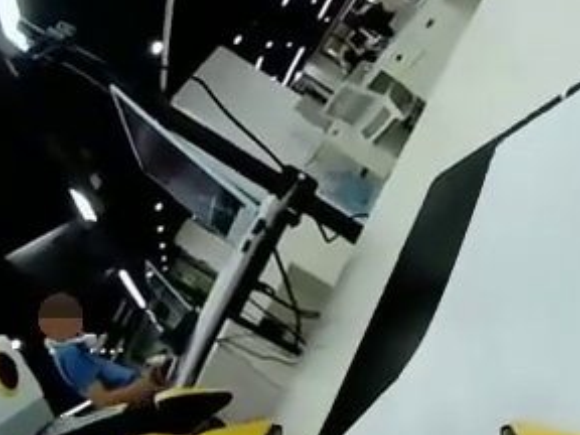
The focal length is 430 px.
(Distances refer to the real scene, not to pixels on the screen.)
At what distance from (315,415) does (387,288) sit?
135 millimetres

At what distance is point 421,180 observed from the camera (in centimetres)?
47.0

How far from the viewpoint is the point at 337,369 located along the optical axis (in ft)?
1.224

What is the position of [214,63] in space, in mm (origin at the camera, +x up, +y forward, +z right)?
(1830, 4847, -962)

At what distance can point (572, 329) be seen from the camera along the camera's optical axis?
13.7 centimetres

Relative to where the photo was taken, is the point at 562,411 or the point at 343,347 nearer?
the point at 562,411

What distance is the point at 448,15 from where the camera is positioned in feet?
7.221

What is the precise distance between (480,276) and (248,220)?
343mm

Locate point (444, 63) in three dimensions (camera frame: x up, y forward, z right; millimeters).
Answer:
(991, 2437, 927)

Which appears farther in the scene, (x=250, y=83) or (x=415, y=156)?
(x=250, y=83)

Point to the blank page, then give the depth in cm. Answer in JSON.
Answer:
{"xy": [568, 301], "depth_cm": 14.9}

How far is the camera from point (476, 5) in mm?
2297

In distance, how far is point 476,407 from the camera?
0.546ft

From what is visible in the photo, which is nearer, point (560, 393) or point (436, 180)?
point (560, 393)

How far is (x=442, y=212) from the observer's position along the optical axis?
14.05 inches

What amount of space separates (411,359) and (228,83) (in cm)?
485.4

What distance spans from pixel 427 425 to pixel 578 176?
157mm

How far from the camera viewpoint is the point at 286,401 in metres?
0.458
